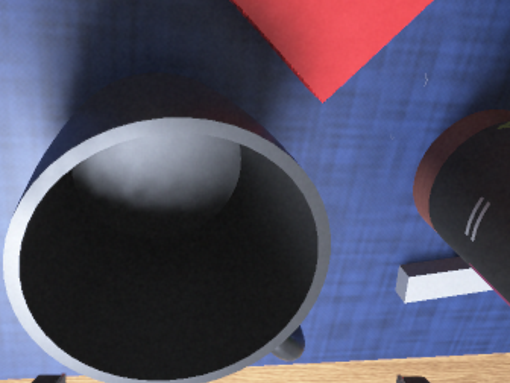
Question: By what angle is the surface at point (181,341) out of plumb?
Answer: ~4°

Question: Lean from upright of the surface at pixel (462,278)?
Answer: ~90°

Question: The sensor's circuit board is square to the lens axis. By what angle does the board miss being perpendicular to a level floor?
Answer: ~60°

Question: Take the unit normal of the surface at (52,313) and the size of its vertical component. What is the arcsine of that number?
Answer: ~3°

